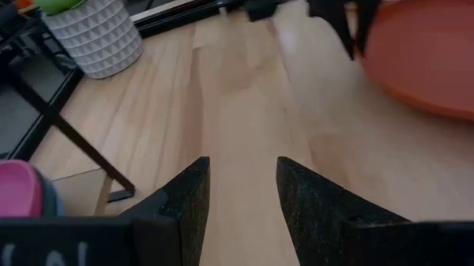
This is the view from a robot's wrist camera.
Operator: Could you estimate how far the pink plate at 5,187 is from the fingertips of the gripper? I need it in inches. Format: JSON
Robot: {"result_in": 7.2}
Operator: Is the orange plate at 418,61 less than 20 in away from the gripper tips or not? Format: JSON
Robot: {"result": true}
